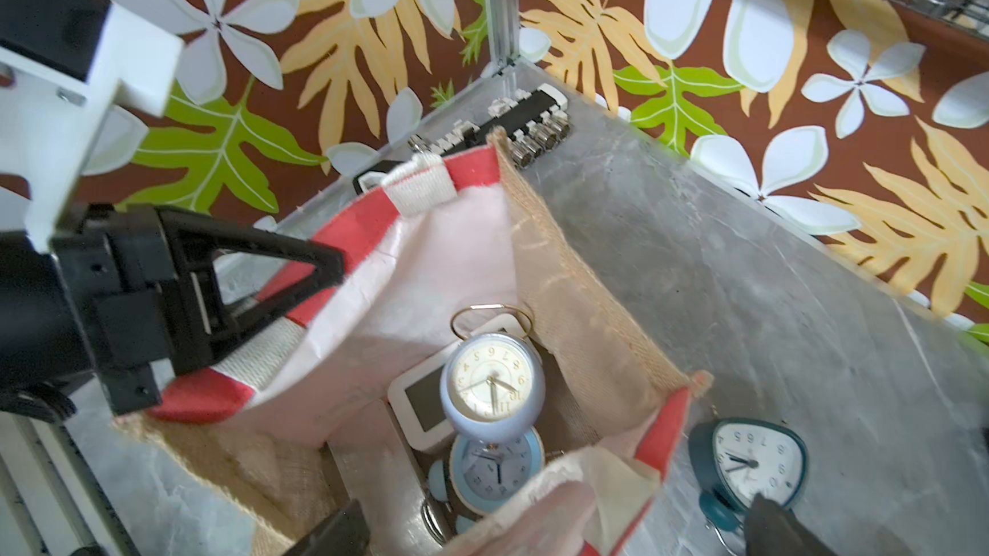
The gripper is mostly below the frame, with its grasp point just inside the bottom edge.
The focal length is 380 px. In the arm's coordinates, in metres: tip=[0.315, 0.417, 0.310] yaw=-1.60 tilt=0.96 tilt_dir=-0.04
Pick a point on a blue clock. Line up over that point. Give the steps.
Blue clock: at (495, 471)
Spot straight below the gripper: (537, 529)
Gap right in the image ~ -0.036 m
Gap up in the image ~ 0.040 m
Image right, in the arm's axes = (cos(yaw), sin(yaw)) = (cos(-1.60), sin(-1.60)) = (-0.029, -1.000)
Image up, in the arm's axes = (-sin(yaw), cos(yaw)) = (1.000, -0.029)
Move = gap right * image right + gap up * image up = -0.036 * (-0.029, -1.000) + 0.040 * (1.000, -0.029) = (0.041, 0.035) m
Goal = tip + move = (0.315, 0.417) + (0.041, 0.035) = (0.356, 0.452) m
Length of the move = sqrt(0.041**2 + 0.035**2) = 0.054 m
Lined up before the move (within 0.02 m)? 0.054 >= 0.02, so no
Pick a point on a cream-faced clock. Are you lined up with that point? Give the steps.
Cream-faced clock: at (491, 383)
Spot straight below the gripper: (537, 529)
Gap right in the image ~ -0.040 m
Gap up in the image ~ 0.097 m
Image right, in the arm's axes = (cos(yaw), sin(yaw)) = (cos(-1.60), sin(-1.60)) = (-0.029, -1.000)
Image up, in the arm's axes = (-sin(yaw), cos(yaw)) = (1.000, -0.029)
Move = gap right * image right + gap up * image up = -0.040 * (-0.029, -1.000) + 0.097 * (1.000, -0.029) = (0.098, 0.037) m
Goal = tip + move = (0.315, 0.417) + (0.098, 0.037) = (0.413, 0.454) m
Length of the move = sqrt(0.098**2 + 0.037**2) = 0.105 m
Lined up (within 0.02 m)? 0.105 >= 0.02, so no
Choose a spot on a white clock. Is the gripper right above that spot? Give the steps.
White clock: at (418, 403)
Spot straight below the gripper: (537, 529)
Gap right in the image ~ -0.112 m
Gap up in the image ~ 0.094 m
Image right, in the arm's axes = (cos(yaw), sin(yaw)) = (cos(-1.60), sin(-1.60)) = (-0.029, -1.000)
Image up, in the arm's axes = (-sin(yaw), cos(yaw)) = (1.000, -0.029)
Move = gap right * image right + gap up * image up = -0.112 * (-0.029, -1.000) + 0.094 * (1.000, -0.029) = (0.097, 0.109) m
Goal = tip + move = (0.315, 0.417) + (0.097, 0.109) = (0.412, 0.526) m
Length of the move = sqrt(0.097**2 + 0.109**2) = 0.146 m
Lined up (within 0.02 m)? 0.146 >= 0.02, so no
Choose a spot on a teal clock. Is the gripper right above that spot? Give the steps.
Teal clock: at (751, 463)
Spot straight below the gripper: (537, 529)
Gap right in the image ~ 0.189 m
Gap up in the image ~ 0.051 m
Image right, in the arm's axes = (cos(yaw), sin(yaw)) = (cos(-1.60), sin(-1.60)) = (-0.029, -1.000)
Image up, in the arm's axes = (-sin(yaw), cos(yaw)) = (1.000, -0.029)
Move = gap right * image right + gap up * image up = 0.189 * (-0.029, -1.000) + 0.051 * (1.000, -0.029) = (0.046, -0.190) m
Goal = tip + move = (0.315, 0.417) + (0.046, -0.190) = (0.361, 0.227) m
Length of the move = sqrt(0.046**2 + (-0.190)**2) = 0.195 m
Lined up (within 0.02 m)? 0.195 >= 0.02, so no
